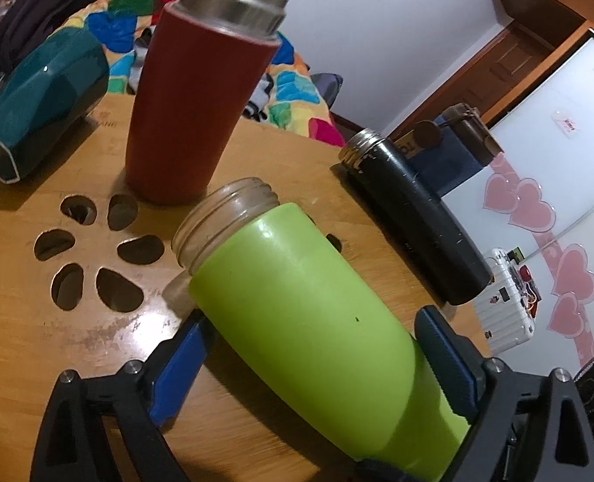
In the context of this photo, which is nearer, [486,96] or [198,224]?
[198,224]

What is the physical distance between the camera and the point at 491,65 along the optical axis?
148.7cm

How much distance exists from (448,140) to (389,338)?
24.6 centimetres

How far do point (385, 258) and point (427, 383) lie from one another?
0.535 feet

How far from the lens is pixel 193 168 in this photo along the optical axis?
13.5cm

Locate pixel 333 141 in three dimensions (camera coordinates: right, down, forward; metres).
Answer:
(0.089, -0.247, 0.631)

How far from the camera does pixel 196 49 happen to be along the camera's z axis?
7.8cm

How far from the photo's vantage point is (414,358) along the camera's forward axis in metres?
0.10

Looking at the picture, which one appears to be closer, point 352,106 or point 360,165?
point 360,165

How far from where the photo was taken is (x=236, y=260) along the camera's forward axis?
9.1cm

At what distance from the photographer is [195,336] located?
0.10 m

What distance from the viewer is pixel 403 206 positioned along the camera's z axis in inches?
9.74

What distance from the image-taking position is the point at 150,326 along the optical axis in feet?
0.36

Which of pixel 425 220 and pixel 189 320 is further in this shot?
pixel 425 220

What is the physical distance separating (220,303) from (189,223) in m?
0.03

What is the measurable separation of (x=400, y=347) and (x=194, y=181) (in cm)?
13.6

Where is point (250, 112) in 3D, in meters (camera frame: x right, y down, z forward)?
(-0.082, -0.220, 0.420)

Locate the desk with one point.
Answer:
(19, 326)
